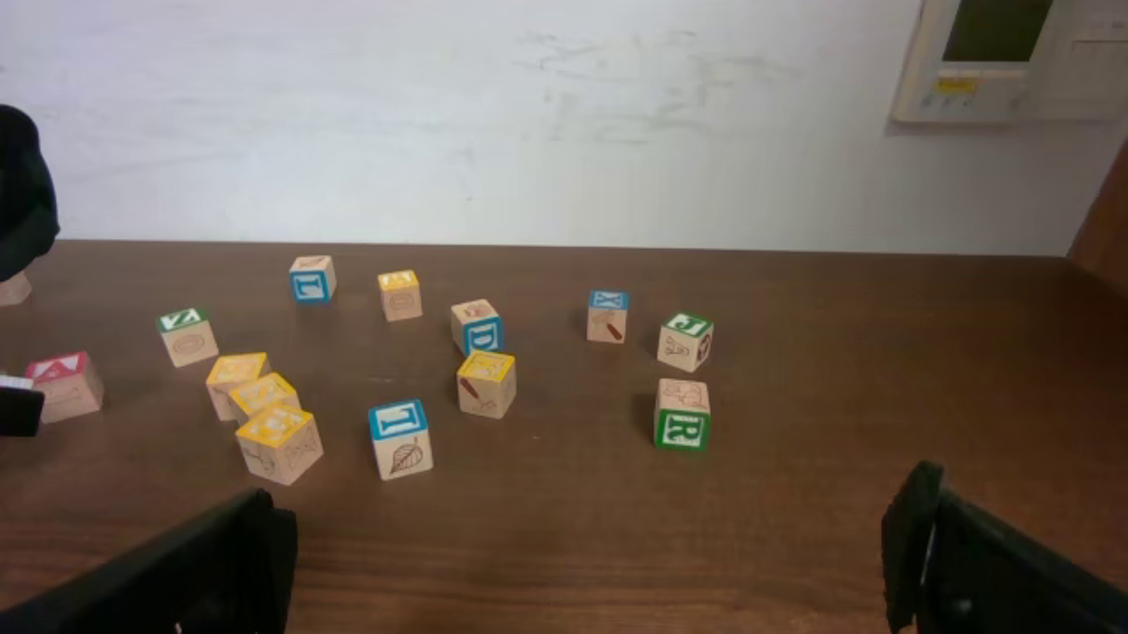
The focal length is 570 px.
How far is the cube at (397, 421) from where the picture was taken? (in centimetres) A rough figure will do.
32 centimetres
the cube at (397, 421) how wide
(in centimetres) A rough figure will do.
3 centimetres
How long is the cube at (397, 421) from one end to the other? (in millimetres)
41 millimetres
